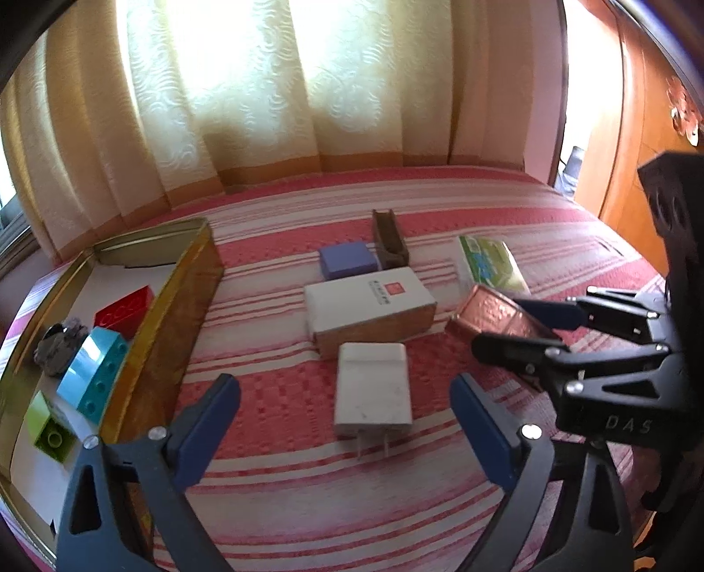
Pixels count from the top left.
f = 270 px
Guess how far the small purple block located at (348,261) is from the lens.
21 centimeters.
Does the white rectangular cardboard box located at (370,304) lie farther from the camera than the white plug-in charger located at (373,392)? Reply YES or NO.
YES.
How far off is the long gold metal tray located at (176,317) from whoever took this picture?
15 centimeters.
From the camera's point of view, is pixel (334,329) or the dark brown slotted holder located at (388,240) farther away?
The dark brown slotted holder located at (388,240).
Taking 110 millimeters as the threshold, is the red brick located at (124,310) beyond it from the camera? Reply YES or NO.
YES.
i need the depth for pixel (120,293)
21 centimeters.
